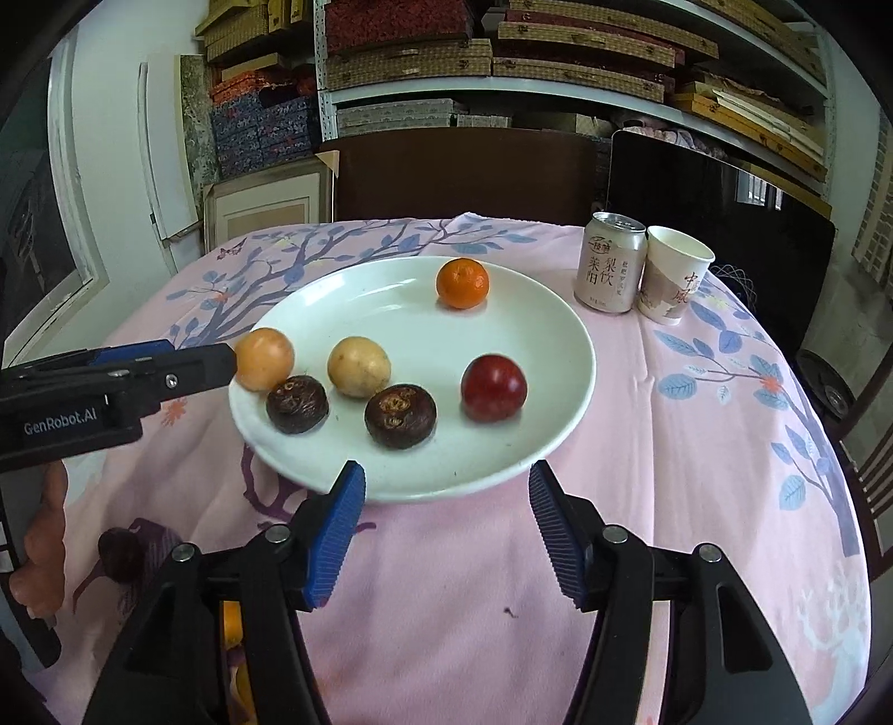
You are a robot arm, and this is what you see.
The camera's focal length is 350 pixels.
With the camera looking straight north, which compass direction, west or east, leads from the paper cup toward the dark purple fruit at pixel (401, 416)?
west
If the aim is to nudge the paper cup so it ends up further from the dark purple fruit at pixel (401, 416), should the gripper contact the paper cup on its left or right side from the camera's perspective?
left
